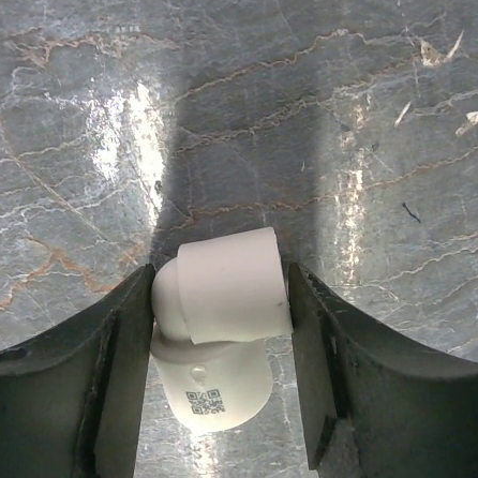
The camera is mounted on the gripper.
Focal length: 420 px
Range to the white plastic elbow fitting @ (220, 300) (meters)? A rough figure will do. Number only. 0.13
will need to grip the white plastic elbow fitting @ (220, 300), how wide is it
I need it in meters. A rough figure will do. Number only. 0.05
